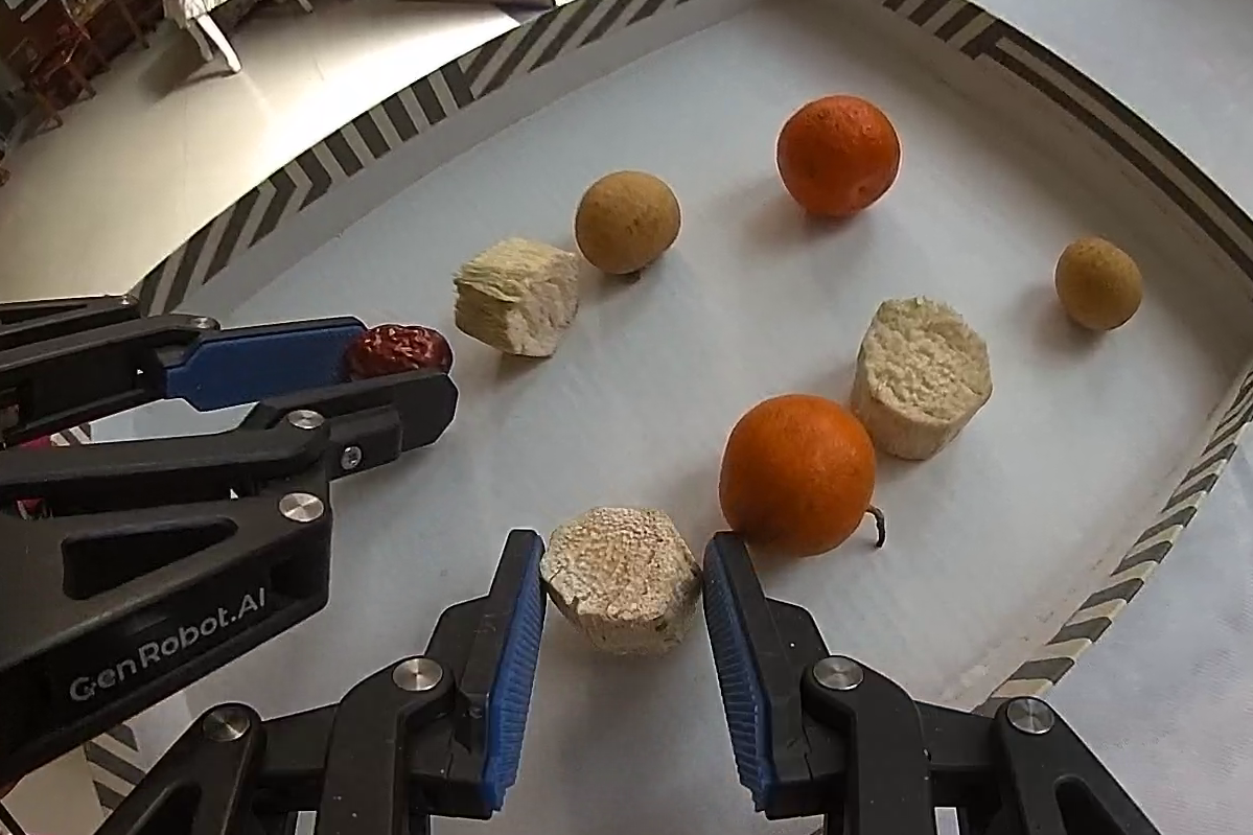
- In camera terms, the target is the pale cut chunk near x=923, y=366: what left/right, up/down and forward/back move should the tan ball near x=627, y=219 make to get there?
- 0.062 m to the right, 0.037 m down and 0.030 m back
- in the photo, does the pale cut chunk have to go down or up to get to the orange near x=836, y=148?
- up
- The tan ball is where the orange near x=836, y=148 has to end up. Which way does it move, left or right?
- left
